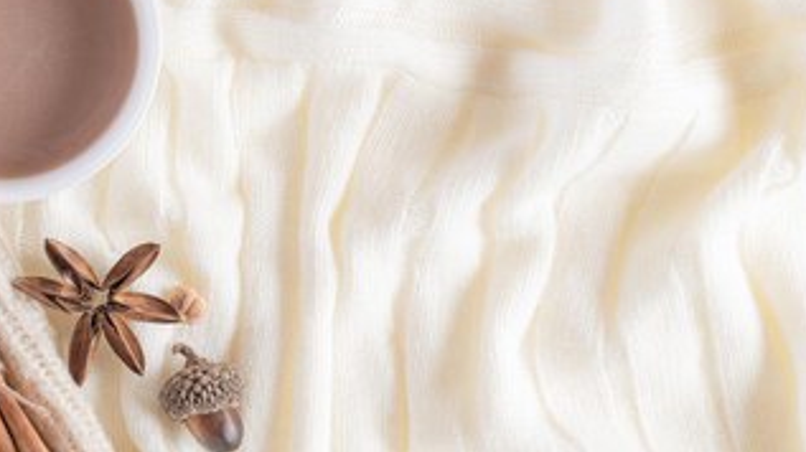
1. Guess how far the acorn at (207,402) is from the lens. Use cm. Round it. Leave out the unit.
66
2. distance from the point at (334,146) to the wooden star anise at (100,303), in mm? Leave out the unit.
83
